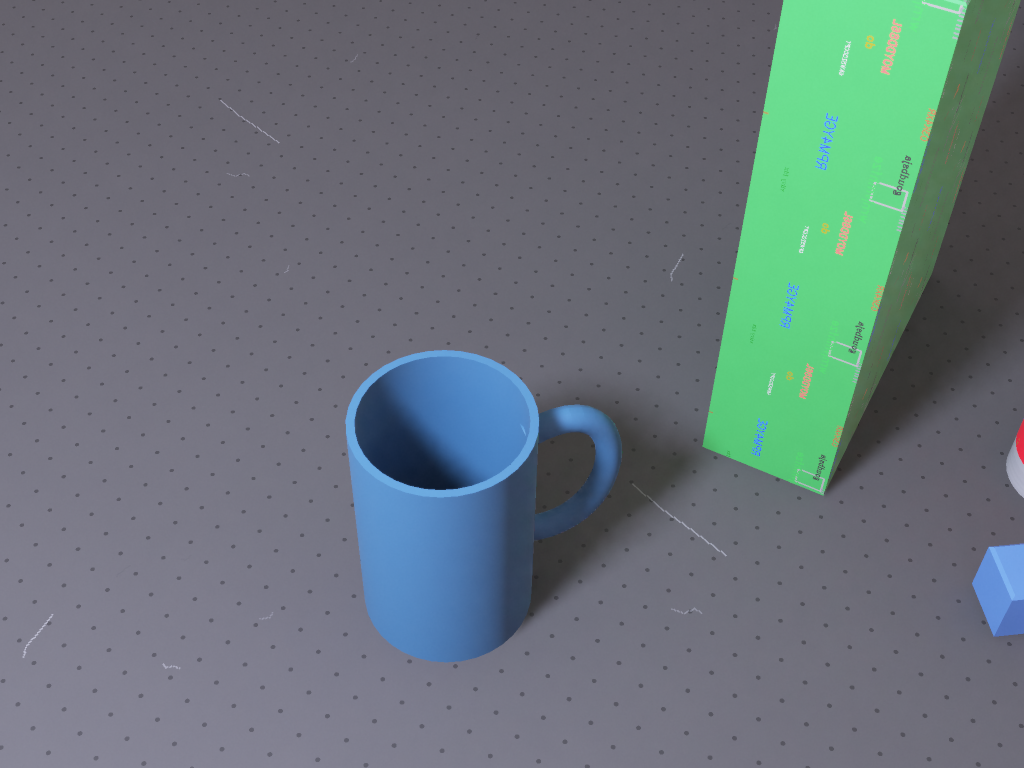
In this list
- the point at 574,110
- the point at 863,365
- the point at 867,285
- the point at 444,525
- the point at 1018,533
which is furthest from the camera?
the point at 574,110

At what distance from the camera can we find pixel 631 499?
58.3cm

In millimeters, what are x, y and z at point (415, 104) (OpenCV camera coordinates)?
(-52, -151, 760)

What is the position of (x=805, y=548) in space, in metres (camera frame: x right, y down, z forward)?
(0.118, 0.066, 0.567)

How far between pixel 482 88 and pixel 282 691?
37.8 cm

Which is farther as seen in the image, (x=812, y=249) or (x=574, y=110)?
(x=574, y=110)

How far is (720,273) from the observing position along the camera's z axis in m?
0.675

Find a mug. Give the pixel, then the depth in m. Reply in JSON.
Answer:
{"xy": [467, 538], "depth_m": 0.473}

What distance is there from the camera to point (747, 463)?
594 mm

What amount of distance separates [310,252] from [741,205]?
0.217 metres

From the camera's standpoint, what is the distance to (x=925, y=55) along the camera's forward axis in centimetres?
42.8

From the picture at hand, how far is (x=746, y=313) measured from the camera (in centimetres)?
53.6

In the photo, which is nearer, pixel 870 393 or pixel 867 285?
pixel 867 285

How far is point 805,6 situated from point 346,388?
275 millimetres

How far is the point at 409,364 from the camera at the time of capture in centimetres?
49.5

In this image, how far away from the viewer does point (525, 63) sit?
0.787 m

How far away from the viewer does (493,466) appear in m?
0.533

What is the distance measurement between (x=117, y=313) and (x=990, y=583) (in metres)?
0.398
